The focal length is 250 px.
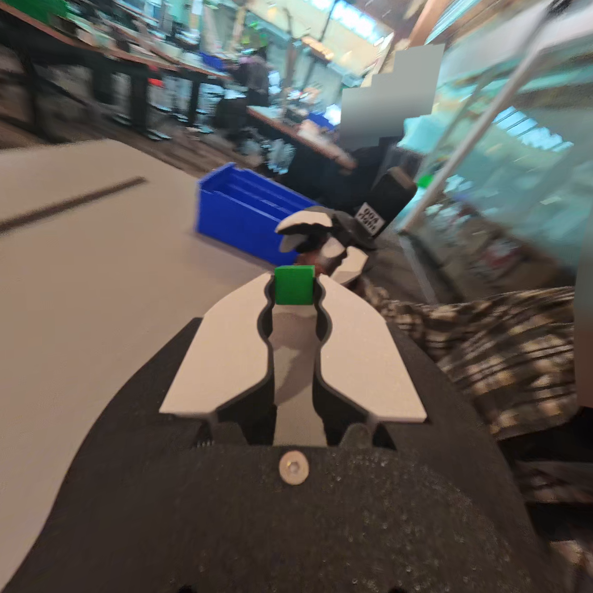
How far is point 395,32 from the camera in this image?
14.727 ft

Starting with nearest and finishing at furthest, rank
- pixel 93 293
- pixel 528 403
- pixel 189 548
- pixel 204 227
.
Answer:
pixel 189 548
pixel 528 403
pixel 93 293
pixel 204 227

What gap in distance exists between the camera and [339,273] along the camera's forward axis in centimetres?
25.4

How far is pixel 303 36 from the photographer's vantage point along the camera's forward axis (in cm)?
204.8

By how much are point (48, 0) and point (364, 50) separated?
5.089m

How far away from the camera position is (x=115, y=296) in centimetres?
33.1

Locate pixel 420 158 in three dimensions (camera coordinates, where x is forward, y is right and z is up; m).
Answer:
(1.520, 0.759, 0.842)

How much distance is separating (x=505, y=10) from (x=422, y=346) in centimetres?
624.1

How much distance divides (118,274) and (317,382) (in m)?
0.392

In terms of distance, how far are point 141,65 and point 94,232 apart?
8.600 feet

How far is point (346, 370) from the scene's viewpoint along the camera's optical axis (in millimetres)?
75

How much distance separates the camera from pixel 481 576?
0.124ft

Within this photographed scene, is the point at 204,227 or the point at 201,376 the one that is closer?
the point at 201,376

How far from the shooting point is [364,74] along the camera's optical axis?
15.131 feet

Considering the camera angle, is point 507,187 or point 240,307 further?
point 507,187

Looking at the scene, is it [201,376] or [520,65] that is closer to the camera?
[201,376]

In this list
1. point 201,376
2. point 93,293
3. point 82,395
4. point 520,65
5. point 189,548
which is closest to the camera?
point 189,548

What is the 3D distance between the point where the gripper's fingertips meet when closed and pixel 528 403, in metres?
0.301

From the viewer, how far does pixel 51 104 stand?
2.275m

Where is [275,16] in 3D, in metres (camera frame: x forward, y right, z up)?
(4.394, -0.374, 4.950)

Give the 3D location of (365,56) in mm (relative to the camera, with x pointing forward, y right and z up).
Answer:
(4671, 1290, 4508)

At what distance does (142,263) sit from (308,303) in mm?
366

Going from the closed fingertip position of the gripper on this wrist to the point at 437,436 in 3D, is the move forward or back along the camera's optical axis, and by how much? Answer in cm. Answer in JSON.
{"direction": "back", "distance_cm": 8.5}

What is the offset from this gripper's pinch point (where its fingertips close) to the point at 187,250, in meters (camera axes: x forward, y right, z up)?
(0.318, -0.202, 0.076)

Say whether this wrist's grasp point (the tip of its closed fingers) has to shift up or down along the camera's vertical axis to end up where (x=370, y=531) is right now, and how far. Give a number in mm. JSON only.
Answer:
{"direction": "down", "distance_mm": 49}

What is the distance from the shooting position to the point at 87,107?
7.977 ft

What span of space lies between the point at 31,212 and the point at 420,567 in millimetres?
563
